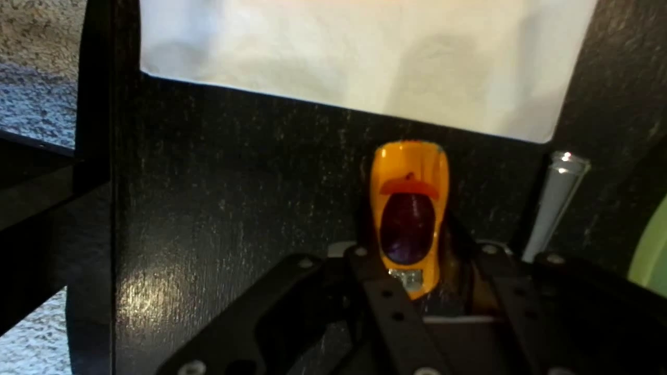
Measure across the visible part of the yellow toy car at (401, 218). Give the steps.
Physical size ≈ 2.7 cm
Edges: (372, 217), (442, 221)
Size in the image = √((442 - 372)² + (221 - 217)²) = 70 px
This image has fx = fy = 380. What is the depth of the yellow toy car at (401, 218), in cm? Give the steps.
Distance from the camera = focal length × physical size / size in the image = 380 × 2.7 / 70 = 14.7 cm
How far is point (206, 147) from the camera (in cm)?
16.0
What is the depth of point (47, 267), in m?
0.37
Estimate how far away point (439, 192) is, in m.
0.14
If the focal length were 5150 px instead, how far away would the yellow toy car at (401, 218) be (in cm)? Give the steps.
Distance from the camera = focal length × physical size / size in the image = 5150 × 2.7 / 70 = 198.6 cm
